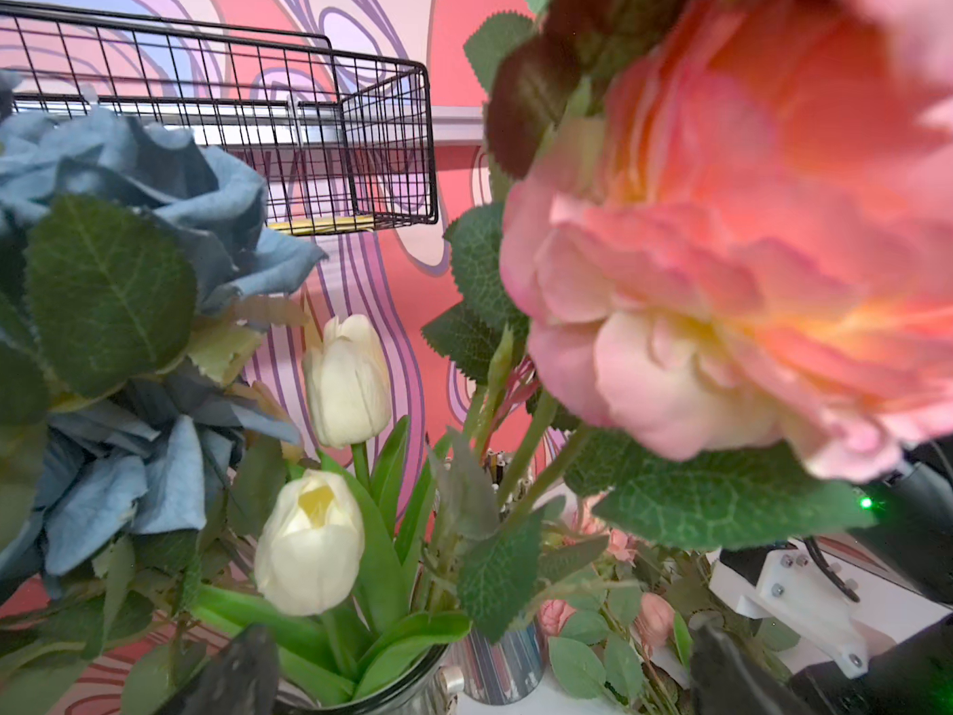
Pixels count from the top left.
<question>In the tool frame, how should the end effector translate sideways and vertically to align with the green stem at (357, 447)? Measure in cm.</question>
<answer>It's 5.1 cm to the left and 2.1 cm down.</answer>
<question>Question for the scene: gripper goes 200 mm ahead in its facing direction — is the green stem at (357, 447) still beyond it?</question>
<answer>No.</answer>
